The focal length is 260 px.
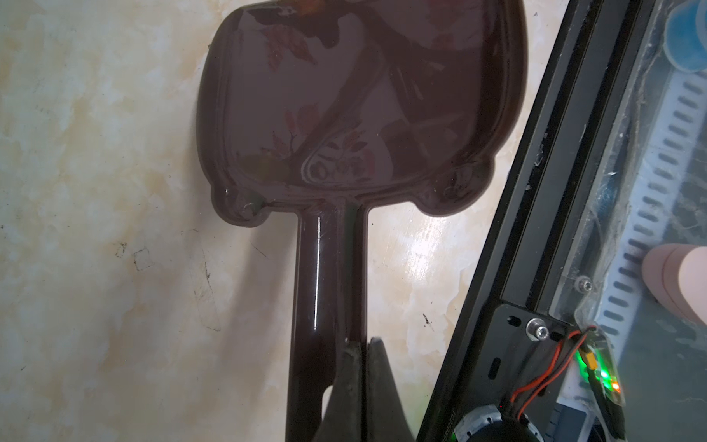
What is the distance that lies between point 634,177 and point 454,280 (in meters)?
0.158

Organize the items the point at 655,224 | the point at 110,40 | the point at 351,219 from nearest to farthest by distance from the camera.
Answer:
the point at 351,219 → the point at 110,40 → the point at 655,224

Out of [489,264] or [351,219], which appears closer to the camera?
[351,219]

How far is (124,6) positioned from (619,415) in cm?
43.3

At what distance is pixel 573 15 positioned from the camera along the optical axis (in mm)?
186

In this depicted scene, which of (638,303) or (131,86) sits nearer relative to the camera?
(131,86)

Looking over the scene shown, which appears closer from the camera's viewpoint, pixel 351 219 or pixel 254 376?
pixel 351 219

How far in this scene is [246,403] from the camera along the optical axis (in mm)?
194

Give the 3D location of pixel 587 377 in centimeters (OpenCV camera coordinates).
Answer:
(18.3, 11.4, 20.3)

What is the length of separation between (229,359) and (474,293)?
0.609ft

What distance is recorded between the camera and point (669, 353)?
0.205m

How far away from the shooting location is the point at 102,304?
7.26 inches

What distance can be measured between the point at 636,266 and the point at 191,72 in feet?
1.167

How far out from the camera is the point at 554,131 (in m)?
0.192

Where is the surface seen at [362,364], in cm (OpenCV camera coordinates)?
(0.3, 4.3, 8.5)

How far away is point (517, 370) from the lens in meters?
0.191

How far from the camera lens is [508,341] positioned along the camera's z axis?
18.9 centimetres

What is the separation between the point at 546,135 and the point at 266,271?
0.229 metres

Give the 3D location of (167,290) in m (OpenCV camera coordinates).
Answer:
(-0.129, 0.045, 0.186)

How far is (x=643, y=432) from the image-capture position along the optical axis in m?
0.209

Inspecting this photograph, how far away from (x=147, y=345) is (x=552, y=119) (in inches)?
13.08

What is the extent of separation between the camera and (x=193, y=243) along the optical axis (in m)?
0.184

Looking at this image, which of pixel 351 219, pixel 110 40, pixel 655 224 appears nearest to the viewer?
pixel 351 219
